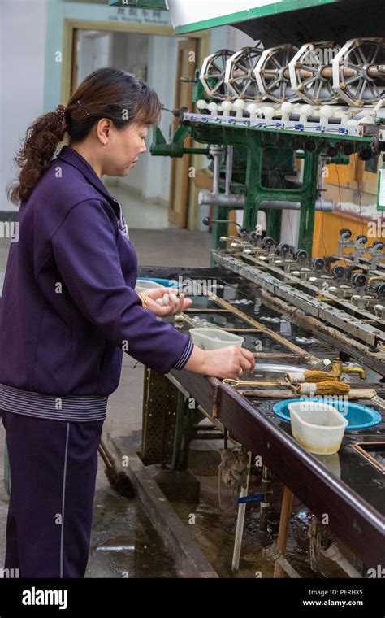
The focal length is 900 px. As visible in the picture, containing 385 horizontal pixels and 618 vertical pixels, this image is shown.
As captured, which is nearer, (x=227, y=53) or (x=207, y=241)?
(x=227, y=53)

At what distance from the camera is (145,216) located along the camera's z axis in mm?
12273

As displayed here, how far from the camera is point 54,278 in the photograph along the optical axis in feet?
6.70

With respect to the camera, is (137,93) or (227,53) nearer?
(137,93)

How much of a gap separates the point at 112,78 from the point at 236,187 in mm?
2730

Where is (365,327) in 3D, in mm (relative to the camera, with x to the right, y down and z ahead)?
(532, 56, 2771)

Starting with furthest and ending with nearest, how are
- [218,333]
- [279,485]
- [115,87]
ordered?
[279,485]
[218,333]
[115,87]

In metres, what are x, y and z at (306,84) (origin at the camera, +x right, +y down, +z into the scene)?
(0.42, -0.83, 3.35)

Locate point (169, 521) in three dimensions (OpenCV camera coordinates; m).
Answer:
(-0.09, 0.83, 3.55)

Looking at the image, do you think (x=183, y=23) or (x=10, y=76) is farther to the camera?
(x=10, y=76)

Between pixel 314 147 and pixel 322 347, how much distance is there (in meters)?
1.28

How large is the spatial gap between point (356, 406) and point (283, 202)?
8.43ft

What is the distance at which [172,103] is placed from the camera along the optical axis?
12367mm

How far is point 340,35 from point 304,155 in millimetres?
709

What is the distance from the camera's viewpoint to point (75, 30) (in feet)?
35.0

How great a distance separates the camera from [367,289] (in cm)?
321

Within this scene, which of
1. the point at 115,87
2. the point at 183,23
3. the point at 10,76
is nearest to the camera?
the point at 115,87

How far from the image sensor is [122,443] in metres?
4.45

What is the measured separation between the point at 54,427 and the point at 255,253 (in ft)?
6.79

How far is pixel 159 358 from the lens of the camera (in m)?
2.04

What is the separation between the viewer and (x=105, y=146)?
2090 millimetres

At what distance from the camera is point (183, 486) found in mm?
3980

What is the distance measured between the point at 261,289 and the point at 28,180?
172 centimetres
